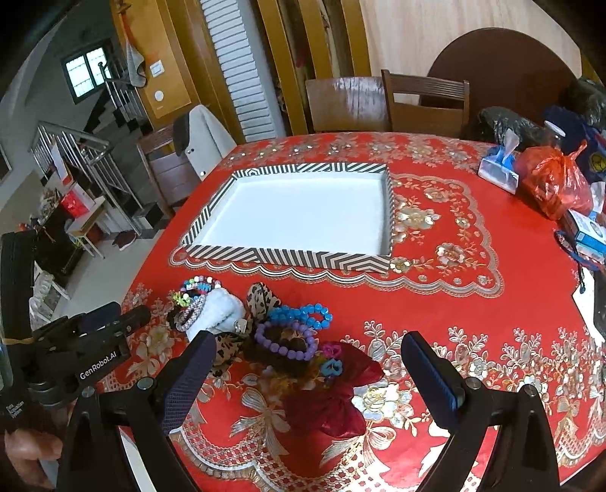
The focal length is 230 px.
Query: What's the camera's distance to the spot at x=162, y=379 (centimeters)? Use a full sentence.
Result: From the viewpoint of this photo, the spot at x=162, y=379 is 7.1 cm away.
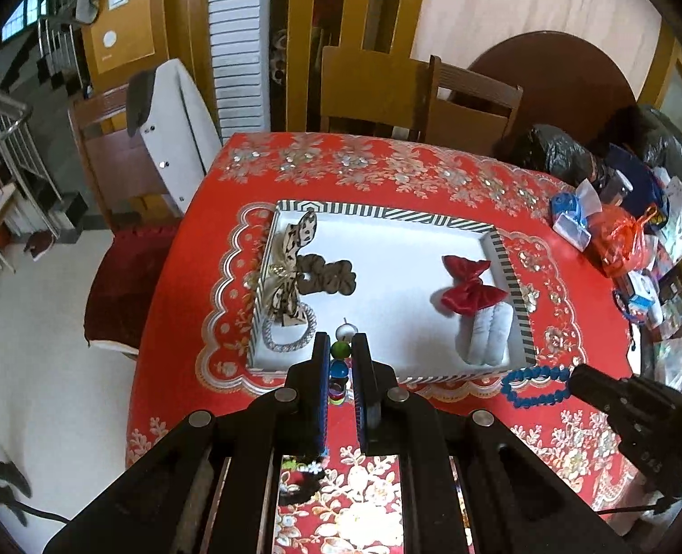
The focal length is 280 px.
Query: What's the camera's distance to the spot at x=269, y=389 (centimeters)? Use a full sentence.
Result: From the viewpoint of this photo, the spot at x=269, y=389 is 26.1 cm away.
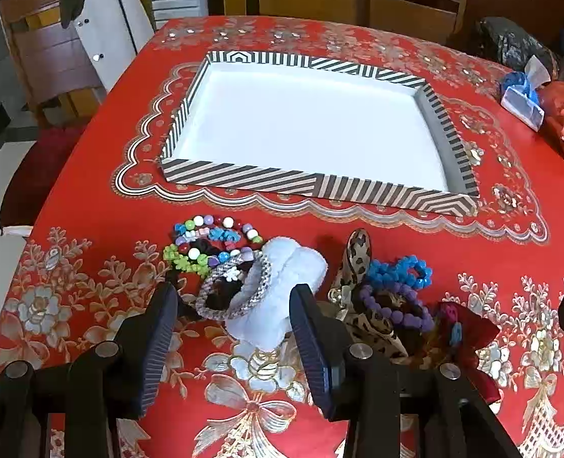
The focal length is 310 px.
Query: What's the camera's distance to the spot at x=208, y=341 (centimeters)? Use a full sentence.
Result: From the viewpoint of this photo, the spot at x=208, y=341 is 22.4 cm away.
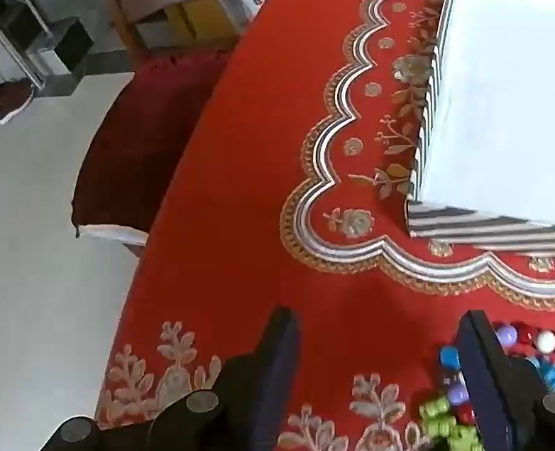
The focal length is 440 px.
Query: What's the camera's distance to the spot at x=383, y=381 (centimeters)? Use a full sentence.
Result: From the viewpoint of this photo, the spot at x=383, y=381 is 17.9 cm away.
